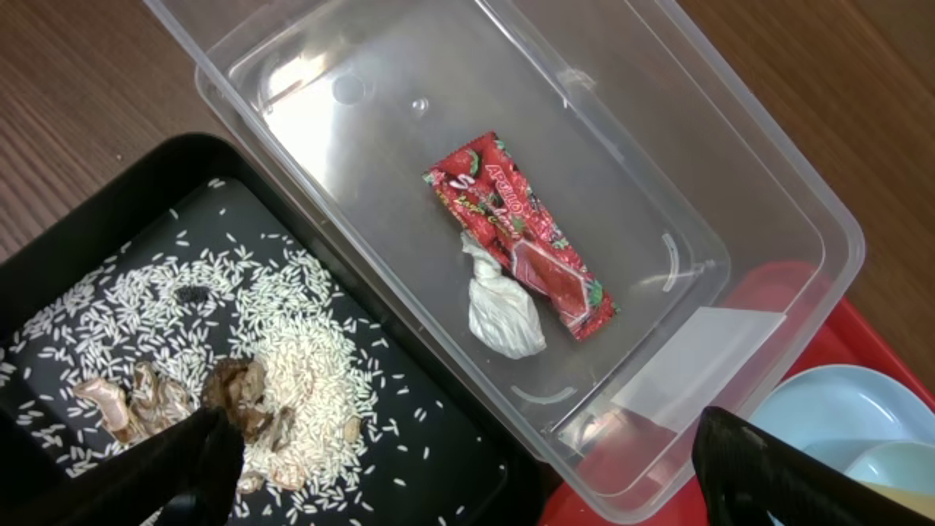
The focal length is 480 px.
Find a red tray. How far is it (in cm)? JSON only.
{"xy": [849, 342], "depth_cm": 33.6}
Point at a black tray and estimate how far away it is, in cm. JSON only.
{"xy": [478, 474], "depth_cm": 27.9}
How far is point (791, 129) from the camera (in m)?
0.360
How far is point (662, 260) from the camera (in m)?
0.316
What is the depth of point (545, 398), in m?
0.289
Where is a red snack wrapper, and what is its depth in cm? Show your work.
Pixel: (478, 181)
Edges: (456, 152), (596, 329)
Apparent span = √((596 - 456)² + (329 - 152)²) = 226 px
Physical span ≈ 13.5 cm
Distance = focal length × physical span / apparent span = 480 × 13.5 / 226 = 28.7 cm
